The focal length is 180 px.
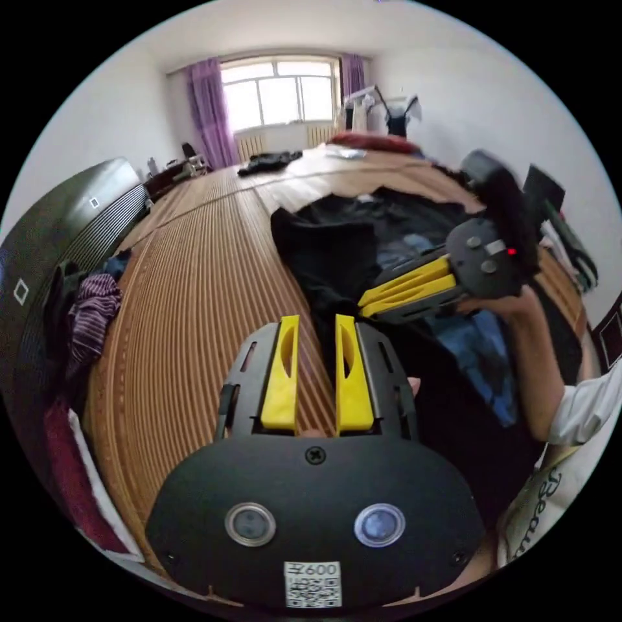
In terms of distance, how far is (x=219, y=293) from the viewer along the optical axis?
0.794 m

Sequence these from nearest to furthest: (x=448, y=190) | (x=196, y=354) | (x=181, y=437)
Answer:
1. (x=181, y=437)
2. (x=196, y=354)
3. (x=448, y=190)

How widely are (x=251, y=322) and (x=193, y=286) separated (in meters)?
0.446

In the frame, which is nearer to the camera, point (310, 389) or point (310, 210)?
point (310, 389)

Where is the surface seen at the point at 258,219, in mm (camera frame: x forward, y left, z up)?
(1150, 400, 694)

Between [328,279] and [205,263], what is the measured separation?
2.370 ft

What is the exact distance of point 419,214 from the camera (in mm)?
1117

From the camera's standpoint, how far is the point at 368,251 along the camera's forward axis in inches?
34.09

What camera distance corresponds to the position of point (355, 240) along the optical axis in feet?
2.974

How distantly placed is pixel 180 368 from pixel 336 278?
0.760 meters

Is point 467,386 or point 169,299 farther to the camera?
point 169,299

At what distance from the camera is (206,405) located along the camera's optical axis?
52.5cm

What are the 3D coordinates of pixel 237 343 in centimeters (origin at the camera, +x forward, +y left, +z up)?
(65.1, 29.3, -9.9)

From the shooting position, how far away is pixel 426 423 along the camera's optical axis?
0.459 meters

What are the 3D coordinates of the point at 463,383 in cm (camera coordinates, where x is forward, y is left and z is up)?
(49.3, -52.9, -23.6)

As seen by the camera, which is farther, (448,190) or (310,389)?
(448,190)

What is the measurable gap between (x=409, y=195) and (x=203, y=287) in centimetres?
169.0

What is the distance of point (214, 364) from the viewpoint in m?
0.608

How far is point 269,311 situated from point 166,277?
79.1 cm

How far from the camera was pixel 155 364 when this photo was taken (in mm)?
600

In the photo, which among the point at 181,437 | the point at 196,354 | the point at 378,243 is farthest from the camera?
the point at 378,243

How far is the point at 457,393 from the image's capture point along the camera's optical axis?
0.484 m

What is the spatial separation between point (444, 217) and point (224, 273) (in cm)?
163.7
